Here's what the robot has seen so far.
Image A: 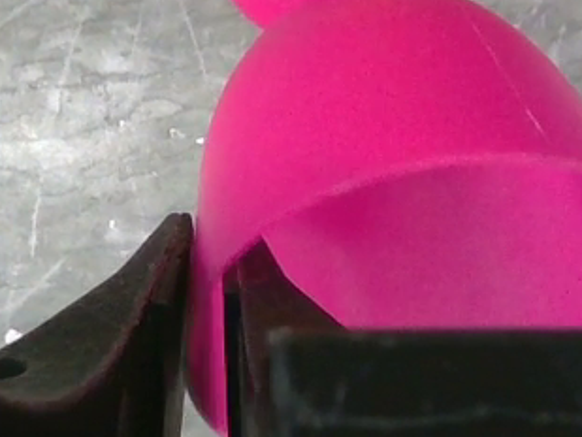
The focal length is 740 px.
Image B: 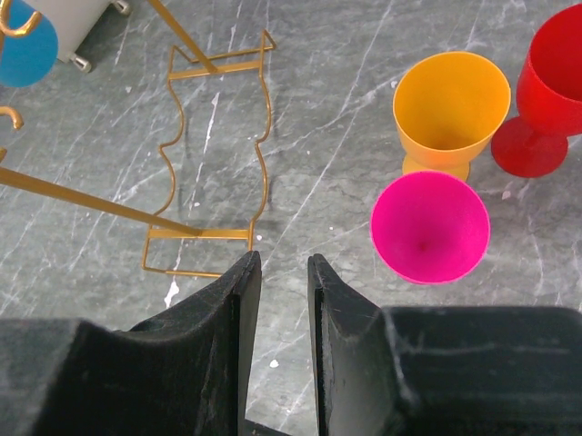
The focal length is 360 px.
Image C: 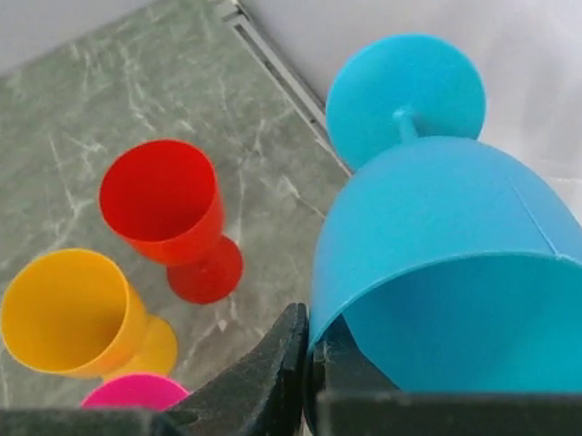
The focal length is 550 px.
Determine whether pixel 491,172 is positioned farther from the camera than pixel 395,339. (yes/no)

no

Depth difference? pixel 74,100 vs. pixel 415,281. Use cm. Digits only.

44.9

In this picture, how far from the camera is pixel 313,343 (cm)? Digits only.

11.2

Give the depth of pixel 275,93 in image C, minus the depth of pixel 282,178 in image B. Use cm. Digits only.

14.8

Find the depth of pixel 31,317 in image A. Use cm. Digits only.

34.2

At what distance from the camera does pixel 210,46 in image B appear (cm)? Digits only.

56.7

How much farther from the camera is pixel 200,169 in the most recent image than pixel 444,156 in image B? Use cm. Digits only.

14.3

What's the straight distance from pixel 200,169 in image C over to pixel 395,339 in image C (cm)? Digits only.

28.1

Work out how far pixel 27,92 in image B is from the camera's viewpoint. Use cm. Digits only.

68.4

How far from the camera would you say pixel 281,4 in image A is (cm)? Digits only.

25.4

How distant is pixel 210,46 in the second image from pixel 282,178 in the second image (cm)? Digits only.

26.4

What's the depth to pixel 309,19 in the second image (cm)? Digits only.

52.0

